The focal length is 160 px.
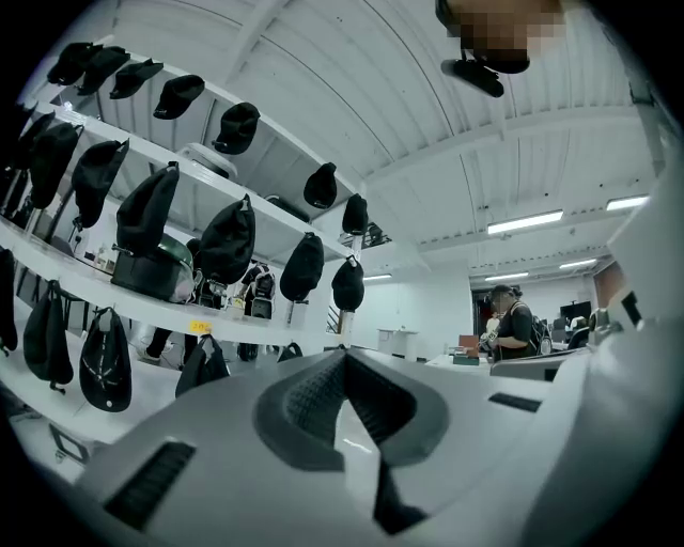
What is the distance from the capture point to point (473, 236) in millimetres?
2493

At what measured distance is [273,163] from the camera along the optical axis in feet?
2.449

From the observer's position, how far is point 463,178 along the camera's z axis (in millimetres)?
1596

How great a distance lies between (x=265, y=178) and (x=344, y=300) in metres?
0.865

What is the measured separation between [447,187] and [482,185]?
49.3cm

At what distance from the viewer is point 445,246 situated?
287.1 cm

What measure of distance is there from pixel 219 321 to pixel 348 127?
1952 millimetres

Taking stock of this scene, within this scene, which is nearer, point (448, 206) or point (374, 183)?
point (374, 183)

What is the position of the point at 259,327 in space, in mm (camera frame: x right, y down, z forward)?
(-259, 170, 445)

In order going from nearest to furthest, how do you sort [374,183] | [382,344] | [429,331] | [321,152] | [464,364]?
[464,364] → [321,152] → [374,183] → [429,331] → [382,344]

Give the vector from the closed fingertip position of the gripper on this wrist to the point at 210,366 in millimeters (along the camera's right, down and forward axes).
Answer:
(-333, 178, 179)

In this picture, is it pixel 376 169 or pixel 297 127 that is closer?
pixel 297 127

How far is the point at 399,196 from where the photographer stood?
6.994 ft

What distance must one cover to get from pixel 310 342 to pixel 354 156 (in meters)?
2.010

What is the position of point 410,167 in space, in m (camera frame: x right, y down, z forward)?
(0.727, -1.141, 1.492)

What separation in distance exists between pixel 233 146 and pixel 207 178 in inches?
6.13

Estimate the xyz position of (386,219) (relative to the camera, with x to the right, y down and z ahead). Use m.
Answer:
(0.659, -0.817, 2.390)

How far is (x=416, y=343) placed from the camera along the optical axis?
356.1 cm

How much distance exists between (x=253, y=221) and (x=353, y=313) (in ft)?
1.863

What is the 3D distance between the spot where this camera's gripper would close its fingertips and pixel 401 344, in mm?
4279

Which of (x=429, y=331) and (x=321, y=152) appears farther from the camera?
(x=429, y=331)

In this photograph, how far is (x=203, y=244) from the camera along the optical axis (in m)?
0.315

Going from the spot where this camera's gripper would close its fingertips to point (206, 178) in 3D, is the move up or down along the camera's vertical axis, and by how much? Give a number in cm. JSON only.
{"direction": "up", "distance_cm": 33.2}

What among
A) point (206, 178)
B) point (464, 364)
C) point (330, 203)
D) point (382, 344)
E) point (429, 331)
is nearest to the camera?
point (206, 178)

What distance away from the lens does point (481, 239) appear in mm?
2384

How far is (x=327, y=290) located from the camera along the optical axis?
3.933 ft

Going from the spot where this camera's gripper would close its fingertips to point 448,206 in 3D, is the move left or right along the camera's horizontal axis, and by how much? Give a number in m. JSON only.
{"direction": "right", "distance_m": 1.589}
